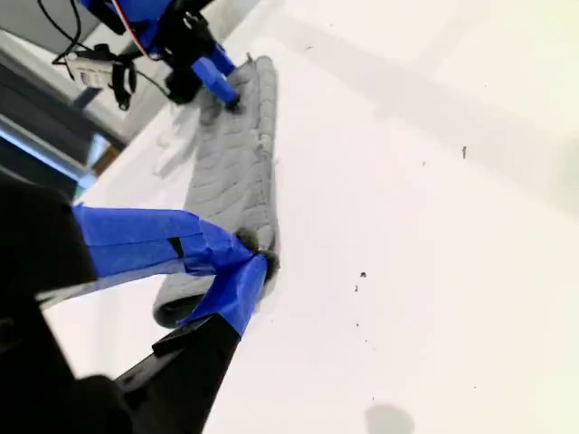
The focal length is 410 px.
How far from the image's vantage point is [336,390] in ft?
0.64

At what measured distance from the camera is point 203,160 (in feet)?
1.28

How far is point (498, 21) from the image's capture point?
24.5cm

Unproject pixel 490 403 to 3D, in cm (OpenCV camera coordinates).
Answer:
(7.4, 7.0, 15.4)

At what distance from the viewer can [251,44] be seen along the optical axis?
0.47 m

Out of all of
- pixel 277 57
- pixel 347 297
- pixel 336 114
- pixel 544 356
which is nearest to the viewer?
pixel 544 356

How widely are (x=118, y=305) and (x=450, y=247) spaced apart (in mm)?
300

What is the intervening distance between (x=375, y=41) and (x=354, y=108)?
66mm

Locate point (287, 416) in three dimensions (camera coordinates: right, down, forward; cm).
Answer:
(-0.3, 10.0, 20.5)

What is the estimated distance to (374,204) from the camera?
0.23 metres

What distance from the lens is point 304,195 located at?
279mm

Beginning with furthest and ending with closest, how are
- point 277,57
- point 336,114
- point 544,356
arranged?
point 277,57, point 336,114, point 544,356

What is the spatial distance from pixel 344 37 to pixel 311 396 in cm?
28.6

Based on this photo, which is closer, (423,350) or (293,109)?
(423,350)

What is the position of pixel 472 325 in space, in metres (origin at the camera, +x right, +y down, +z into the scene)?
(0.075, 0.046, 0.172)

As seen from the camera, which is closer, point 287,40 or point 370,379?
point 370,379

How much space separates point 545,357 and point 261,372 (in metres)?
0.14

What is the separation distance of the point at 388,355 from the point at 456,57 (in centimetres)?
18.3

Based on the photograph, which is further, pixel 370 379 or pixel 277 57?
pixel 277 57

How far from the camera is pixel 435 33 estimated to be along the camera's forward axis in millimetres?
276

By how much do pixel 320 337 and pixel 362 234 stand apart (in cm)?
6.1

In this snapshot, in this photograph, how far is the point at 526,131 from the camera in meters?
0.20

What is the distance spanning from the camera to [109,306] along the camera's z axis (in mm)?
382
